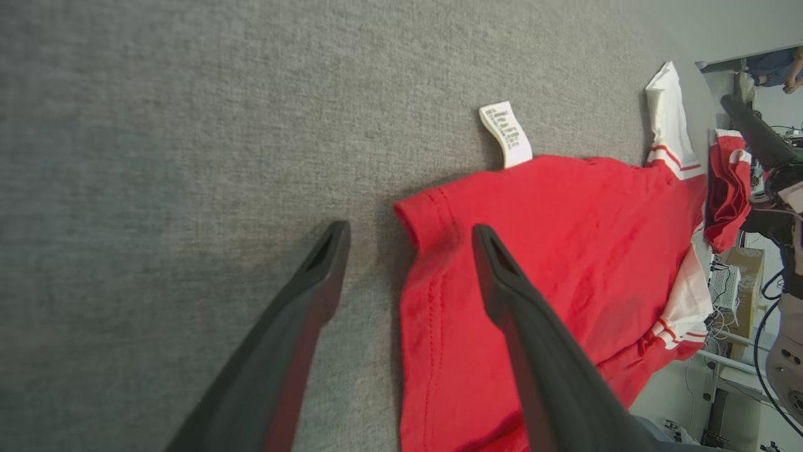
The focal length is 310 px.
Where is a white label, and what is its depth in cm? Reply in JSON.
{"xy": [503, 126], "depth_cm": 14.0}
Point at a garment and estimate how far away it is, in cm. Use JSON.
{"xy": [729, 192], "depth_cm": 39.1}
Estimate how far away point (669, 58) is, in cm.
31.1
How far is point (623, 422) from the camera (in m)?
0.05
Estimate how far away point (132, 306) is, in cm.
7.7
